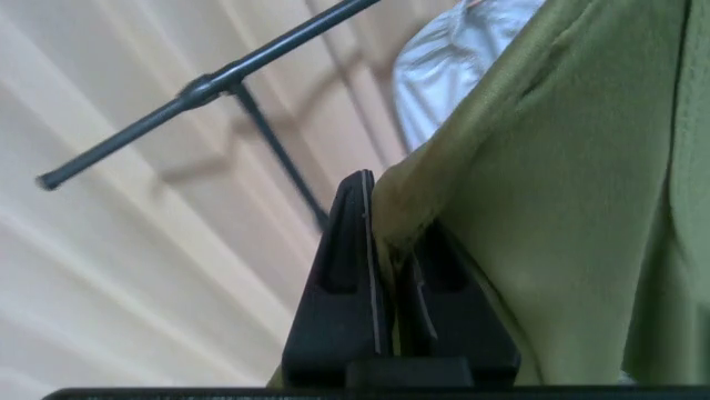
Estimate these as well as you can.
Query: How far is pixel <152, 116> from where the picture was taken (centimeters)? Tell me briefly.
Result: Seen from the camera, pixel <152, 116> lies at a depth of 48.8 cm.
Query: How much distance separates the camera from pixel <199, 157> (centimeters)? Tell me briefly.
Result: The estimated depth of pixel <199, 157> from the camera is 72.7 cm.
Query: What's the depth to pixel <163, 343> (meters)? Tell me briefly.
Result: The z-distance from the camera to pixel <163, 343> is 0.930 m.
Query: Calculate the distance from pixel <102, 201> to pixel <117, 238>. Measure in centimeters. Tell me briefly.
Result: Going straight from pixel <102, 201> to pixel <117, 238> covers 8.5 cm.
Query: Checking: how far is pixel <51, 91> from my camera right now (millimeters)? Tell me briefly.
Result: The distance between the lens and pixel <51, 91> is 575 mm.
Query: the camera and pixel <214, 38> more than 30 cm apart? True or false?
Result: True.
